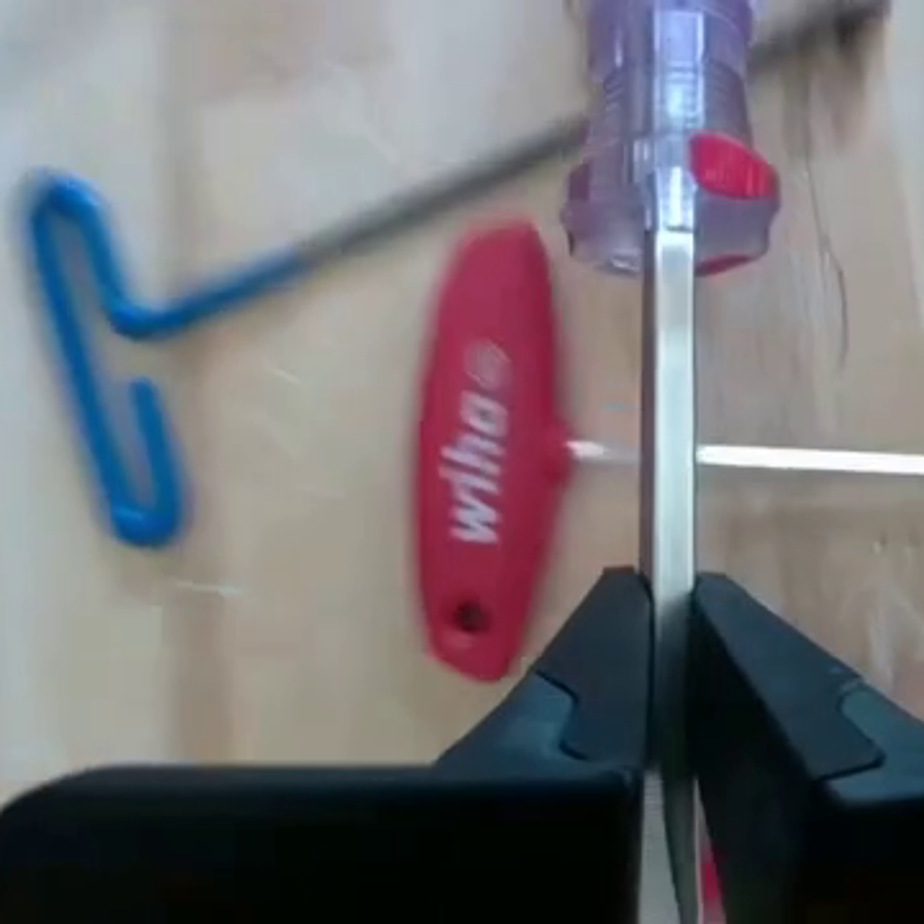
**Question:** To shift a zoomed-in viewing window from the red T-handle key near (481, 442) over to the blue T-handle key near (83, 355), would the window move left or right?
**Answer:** left

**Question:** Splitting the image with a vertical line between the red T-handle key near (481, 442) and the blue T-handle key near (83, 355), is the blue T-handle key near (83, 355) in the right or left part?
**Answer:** left

